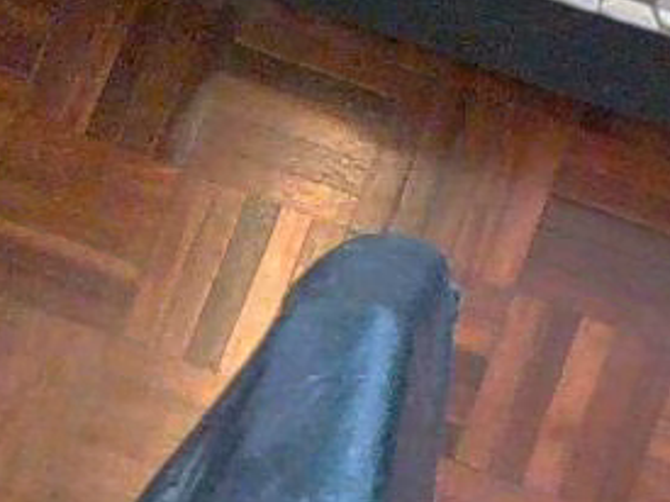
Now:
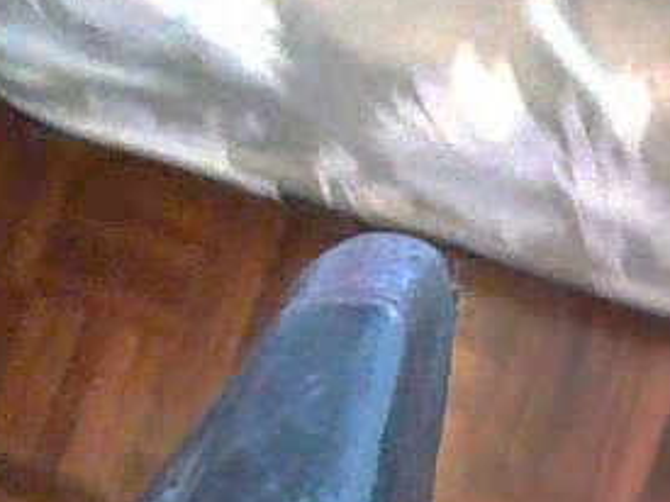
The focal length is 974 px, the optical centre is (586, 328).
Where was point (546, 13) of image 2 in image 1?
out of view
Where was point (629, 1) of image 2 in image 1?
out of view
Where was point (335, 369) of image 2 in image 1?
on the gripper
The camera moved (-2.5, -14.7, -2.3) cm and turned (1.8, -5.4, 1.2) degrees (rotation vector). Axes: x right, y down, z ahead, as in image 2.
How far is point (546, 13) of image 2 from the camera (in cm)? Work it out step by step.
Same point in image 1: out of view, so can't triangulate
Depth by eye ≈ 34.2 cm
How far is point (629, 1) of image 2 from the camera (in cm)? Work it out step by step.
Same point in image 1: out of view, so can't triangulate
Depth by eye ≈ 32.4 cm
